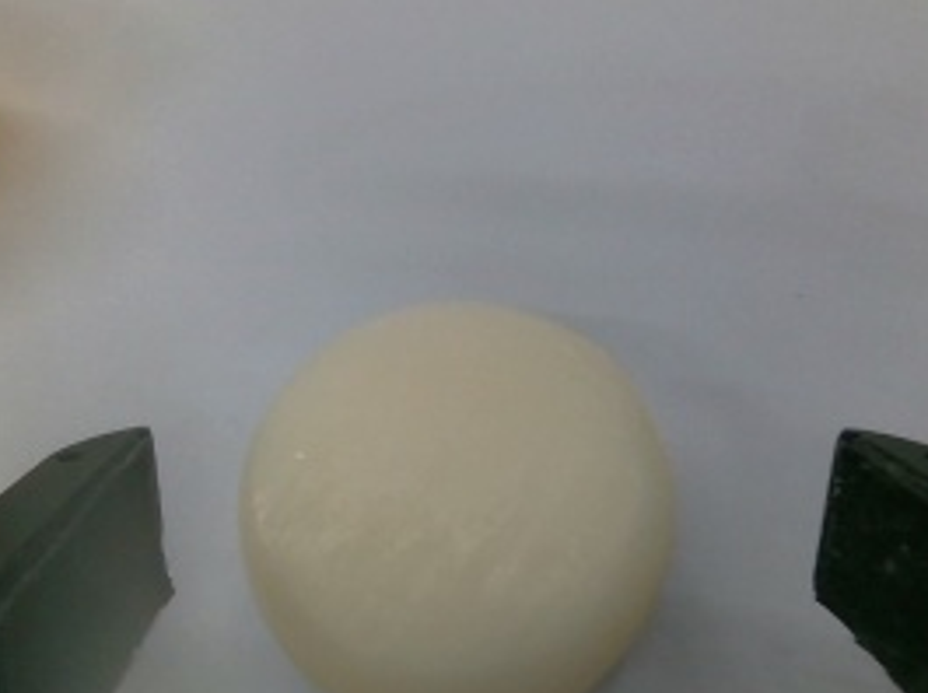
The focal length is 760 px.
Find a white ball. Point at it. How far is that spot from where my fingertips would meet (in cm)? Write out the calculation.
Where the fingertips would meet: pixel (479, 456), depth ≈ 11.2 cm
White ball: pixel (460, 491), depth ≈ 10.9 cm
Forward = object depth - fingertip depth = 10.9 - 11.2 = -0.3 cm
Right of the fingertips ≈ -0.3 cm
Down from the fingertips ≈ 0.5 cm
Straight-line distance = √(forward² + right² + down²) = √((-0.3)² + (-0.3)² + 0.5²) = 0.7 cm
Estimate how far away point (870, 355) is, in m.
0.148
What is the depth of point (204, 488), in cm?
15.5
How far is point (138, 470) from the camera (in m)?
0.090
